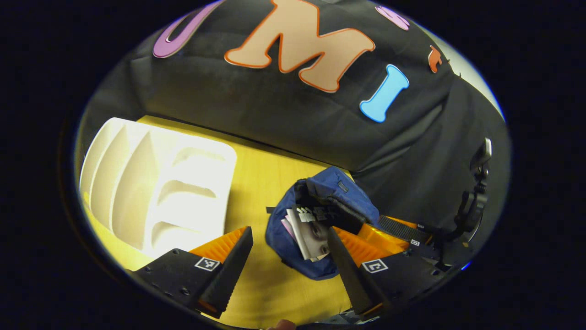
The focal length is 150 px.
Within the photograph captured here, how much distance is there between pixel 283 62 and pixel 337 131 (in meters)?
0.327

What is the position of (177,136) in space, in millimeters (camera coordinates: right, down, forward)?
(-210, -63, 194)

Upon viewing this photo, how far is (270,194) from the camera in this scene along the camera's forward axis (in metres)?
0.449

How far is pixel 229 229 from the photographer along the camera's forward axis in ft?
0.996

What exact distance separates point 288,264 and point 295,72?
0.564 meters

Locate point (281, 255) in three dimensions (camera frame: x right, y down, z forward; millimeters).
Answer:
(-33, 246, 304)

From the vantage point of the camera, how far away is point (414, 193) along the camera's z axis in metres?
0.528

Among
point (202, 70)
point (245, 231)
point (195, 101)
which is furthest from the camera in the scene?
point (195, 101)

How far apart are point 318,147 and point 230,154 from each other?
401mm

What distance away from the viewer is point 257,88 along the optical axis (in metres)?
0.342

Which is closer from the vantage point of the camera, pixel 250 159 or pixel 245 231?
pixel 245 231

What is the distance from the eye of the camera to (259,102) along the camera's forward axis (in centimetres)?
38.6

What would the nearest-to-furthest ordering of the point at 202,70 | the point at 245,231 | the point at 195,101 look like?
the point at 245,231 < the point at 202,70 < the point at 195,101

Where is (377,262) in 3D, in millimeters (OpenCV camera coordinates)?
(52, 68, 63)

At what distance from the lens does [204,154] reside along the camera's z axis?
0.215 metres

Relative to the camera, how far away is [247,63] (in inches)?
10.58

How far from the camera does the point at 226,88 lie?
12.80 inches

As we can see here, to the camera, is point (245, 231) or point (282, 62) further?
point (282, 62)

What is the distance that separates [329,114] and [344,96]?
8.5 cm

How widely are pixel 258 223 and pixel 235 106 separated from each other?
0.391 meters

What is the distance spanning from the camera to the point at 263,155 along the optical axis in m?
0.565

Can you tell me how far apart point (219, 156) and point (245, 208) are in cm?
20.7
